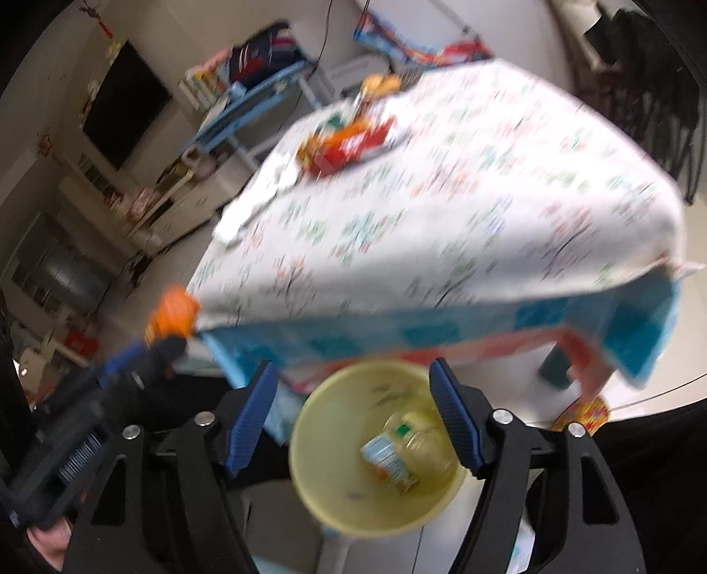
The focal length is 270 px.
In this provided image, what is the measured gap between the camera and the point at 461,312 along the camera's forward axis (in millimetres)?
210

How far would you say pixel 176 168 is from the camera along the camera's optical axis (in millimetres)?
1412

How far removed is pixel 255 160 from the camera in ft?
5.215

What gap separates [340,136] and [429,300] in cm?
19.8

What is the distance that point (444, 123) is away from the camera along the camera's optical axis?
0.249 meters

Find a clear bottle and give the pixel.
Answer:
(420,436)

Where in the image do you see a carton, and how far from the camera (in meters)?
(389, 459), 0.396 meters

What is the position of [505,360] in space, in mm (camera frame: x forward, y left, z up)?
(476, -306, -128)

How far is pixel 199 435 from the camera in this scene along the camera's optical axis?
6.3cm

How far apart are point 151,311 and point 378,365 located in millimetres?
1983

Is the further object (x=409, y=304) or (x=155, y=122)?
(x=155, y=122)

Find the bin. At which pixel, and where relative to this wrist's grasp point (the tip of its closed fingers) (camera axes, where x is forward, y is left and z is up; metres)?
[309,446], offset (0.196, 0.062, -0.167)

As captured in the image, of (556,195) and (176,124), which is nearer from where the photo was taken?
(556,195)

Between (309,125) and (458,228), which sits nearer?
(458,228)

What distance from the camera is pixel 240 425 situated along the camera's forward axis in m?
0.071

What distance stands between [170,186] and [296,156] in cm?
198.7

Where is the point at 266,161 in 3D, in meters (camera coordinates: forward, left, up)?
(0.444, 0.164, 0.252)

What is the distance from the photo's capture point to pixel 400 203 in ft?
0.635

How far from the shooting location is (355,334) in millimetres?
263

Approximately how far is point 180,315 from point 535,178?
24.5 cm
